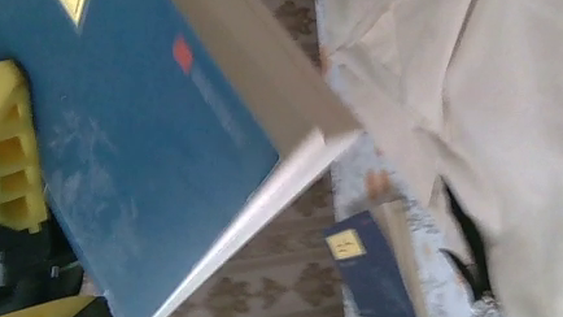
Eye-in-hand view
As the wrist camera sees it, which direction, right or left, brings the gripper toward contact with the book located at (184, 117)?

Left.

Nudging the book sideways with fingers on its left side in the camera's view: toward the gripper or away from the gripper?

Toward the gripper.

